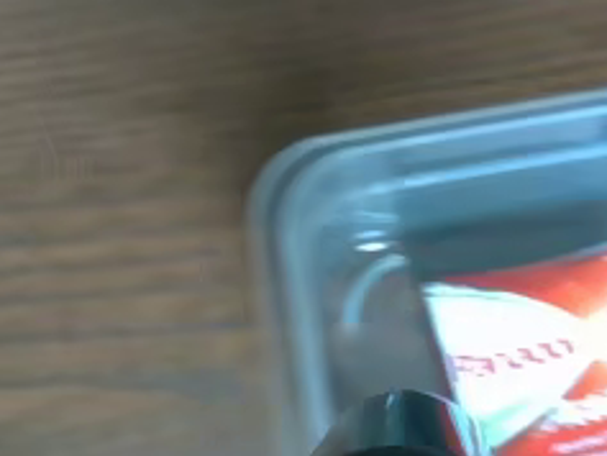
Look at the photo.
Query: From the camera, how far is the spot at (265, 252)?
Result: The spot at (265, 252) sits about 29.1 centimeters away.
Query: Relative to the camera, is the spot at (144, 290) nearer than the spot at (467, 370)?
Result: No
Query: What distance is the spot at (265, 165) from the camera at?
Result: Roughly 29.8 centimeters.
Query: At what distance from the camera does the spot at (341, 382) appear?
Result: The depth is 28.0 centimeters.
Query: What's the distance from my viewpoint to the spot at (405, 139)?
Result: That's 29.7 centimeters.
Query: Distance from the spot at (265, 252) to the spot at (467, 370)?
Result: About 8.5 centimeters.
